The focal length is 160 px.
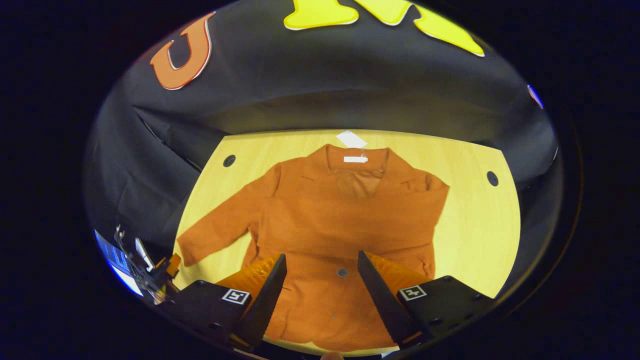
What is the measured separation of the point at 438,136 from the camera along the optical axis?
0.394 metres

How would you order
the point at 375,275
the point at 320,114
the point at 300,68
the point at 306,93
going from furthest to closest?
1. the point at 320,114
2. the point at 306,93
3. the point at 300,68
4. the point at 375,275

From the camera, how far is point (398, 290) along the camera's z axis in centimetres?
6.8

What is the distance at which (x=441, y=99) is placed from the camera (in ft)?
0.778

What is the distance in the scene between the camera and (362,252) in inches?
5.51

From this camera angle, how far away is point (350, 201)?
33.3cm

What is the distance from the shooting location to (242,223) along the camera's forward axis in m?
0.355

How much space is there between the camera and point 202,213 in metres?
0.426

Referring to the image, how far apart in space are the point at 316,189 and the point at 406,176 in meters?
0.213

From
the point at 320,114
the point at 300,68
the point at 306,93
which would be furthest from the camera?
the point at 320,114

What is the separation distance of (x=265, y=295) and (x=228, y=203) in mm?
404

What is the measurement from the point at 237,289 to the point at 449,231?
1.278 feet

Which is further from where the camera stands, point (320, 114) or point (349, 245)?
point (320, 114)

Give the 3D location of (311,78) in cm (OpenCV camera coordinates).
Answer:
(-1.8, -24.3, 25.9)

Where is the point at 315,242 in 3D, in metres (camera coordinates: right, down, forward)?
(-0.010, 0.129, 0.294)

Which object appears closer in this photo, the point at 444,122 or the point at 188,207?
the point at 444,122

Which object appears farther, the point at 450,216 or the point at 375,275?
the point at 450,216

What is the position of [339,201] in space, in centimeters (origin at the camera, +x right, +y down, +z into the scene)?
(4.0, 4.3, 33.8)

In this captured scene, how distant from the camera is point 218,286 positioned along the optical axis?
6.4 centimetres

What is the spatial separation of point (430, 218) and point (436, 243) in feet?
0.228

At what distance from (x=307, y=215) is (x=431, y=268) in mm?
296

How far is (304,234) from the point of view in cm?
30.9

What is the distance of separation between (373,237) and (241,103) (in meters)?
0.481
